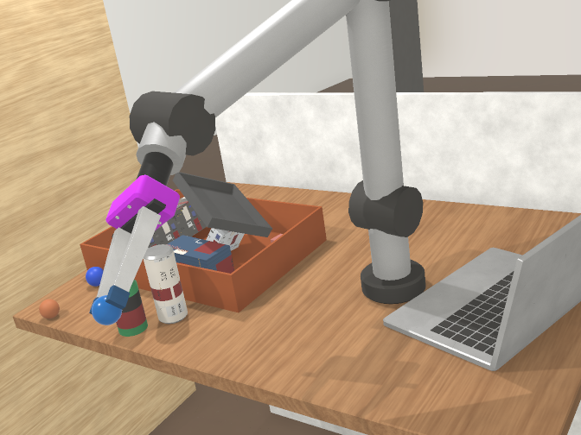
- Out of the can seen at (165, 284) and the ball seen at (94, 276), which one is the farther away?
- The ball.
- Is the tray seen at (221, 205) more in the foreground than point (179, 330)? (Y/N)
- N.
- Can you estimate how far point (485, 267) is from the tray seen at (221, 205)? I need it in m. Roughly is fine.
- About 0.5 meters.
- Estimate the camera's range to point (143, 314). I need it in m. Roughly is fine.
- About 1.2 meters.
